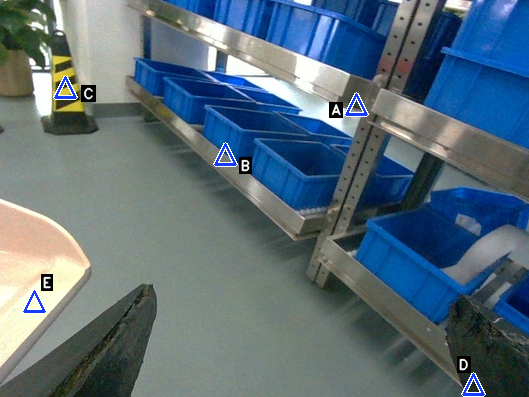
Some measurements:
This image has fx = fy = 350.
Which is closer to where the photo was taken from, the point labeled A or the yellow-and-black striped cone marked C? the point labeled A
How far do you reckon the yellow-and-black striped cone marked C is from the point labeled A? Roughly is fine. about 208 cm
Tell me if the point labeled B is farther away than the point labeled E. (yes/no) yes
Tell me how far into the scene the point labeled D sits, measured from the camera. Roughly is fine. about 9 cm
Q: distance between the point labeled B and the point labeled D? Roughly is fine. about 173 cm
